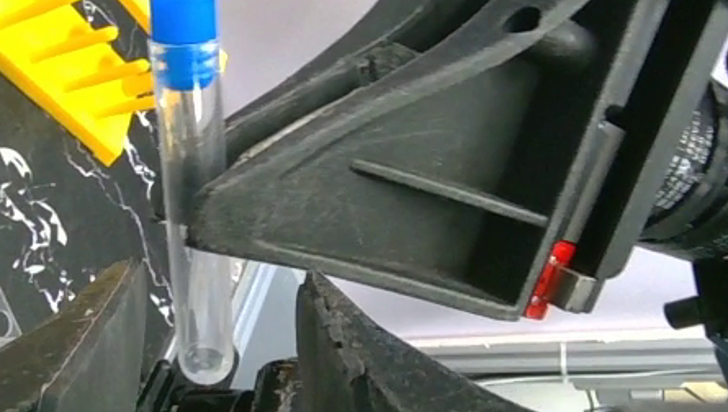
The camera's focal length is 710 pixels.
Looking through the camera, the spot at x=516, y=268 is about 172 millimeters away.
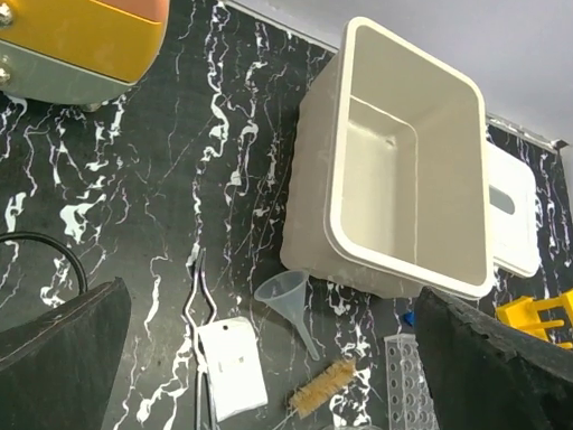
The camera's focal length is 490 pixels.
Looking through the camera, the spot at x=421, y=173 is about 664 millimeters away.
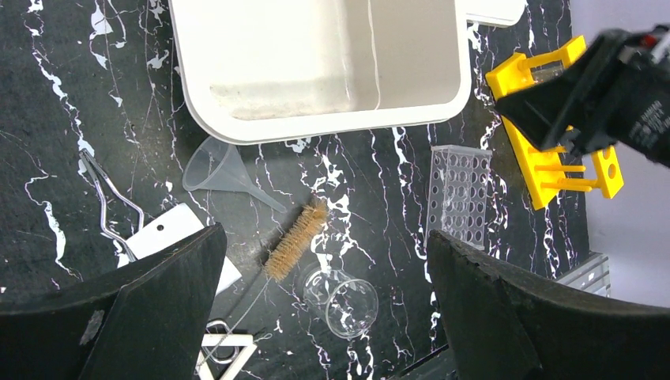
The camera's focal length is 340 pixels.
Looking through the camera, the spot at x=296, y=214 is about 368 millimeters away.
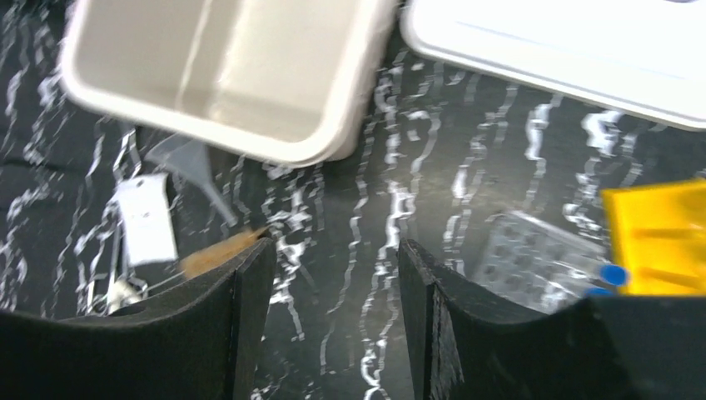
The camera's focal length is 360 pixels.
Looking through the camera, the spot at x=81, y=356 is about 46 millimeters away.
